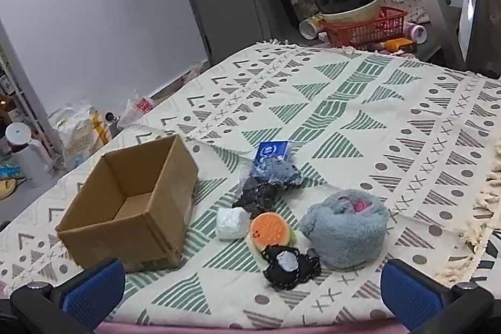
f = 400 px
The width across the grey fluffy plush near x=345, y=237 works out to 3.7 inches.
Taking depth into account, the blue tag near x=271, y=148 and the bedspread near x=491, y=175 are 12.9 inches apart.
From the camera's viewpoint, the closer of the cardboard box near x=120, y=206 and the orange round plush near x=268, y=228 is the orange round plush.
